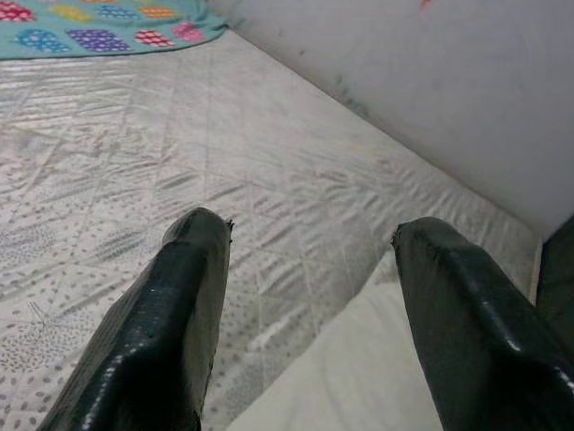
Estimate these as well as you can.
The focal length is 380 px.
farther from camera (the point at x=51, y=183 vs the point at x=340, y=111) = The point at x=340, y=111
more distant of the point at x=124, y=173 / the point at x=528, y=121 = The point at x=528, y=121
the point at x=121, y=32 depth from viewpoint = 114.1 cm
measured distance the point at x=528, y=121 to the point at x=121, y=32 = 119.4 cm
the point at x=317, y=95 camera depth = 131.0 cm
